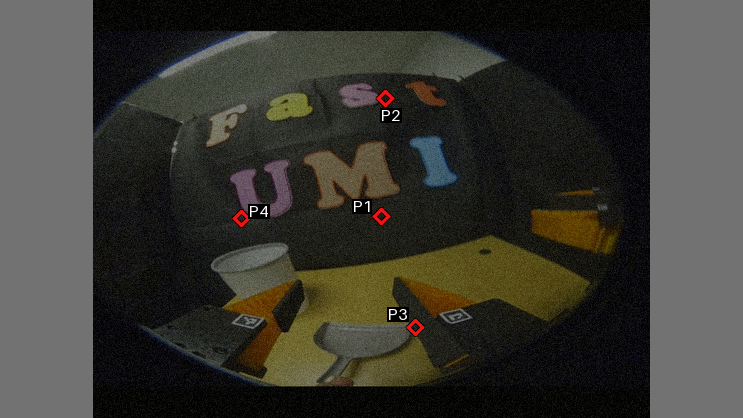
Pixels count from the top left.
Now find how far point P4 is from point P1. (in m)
0.542
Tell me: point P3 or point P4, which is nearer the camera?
point P3
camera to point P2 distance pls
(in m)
0.619
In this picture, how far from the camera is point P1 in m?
0.649
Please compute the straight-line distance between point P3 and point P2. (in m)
0.792
